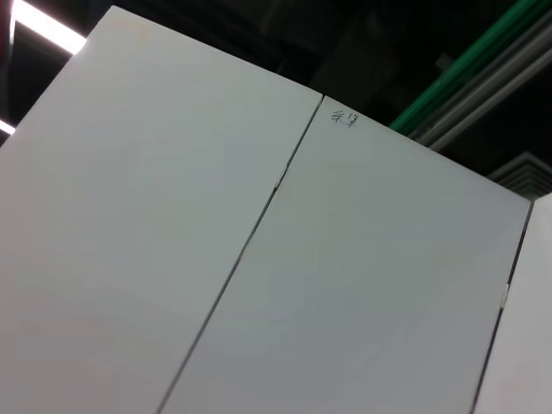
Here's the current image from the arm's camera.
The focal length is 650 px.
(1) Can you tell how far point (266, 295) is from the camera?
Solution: around 36.7 inches
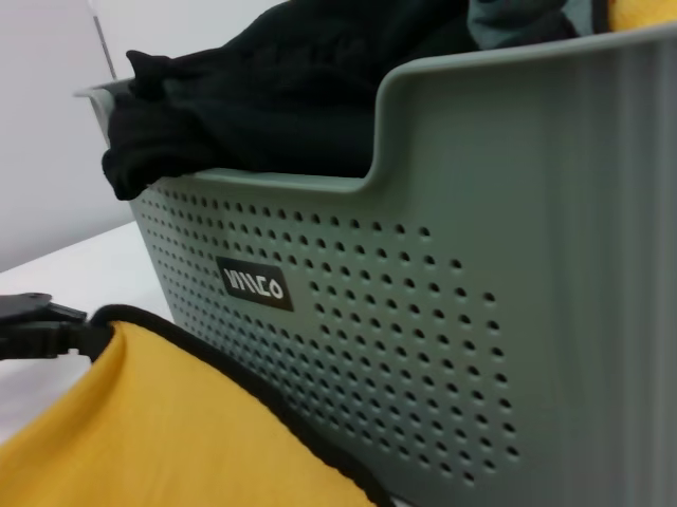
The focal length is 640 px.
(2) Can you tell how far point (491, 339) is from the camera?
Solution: around 11.6 inches
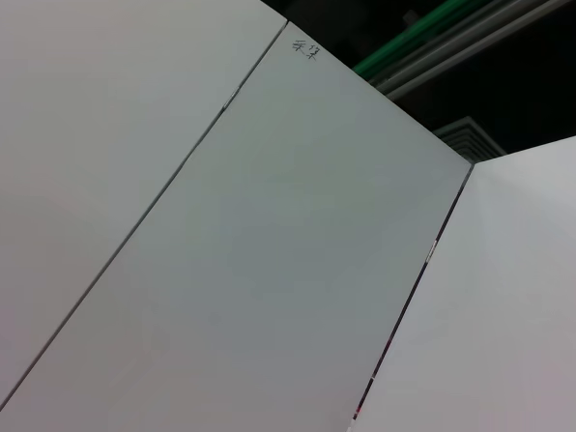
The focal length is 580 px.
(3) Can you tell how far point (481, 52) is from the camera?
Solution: around 91.2 inches
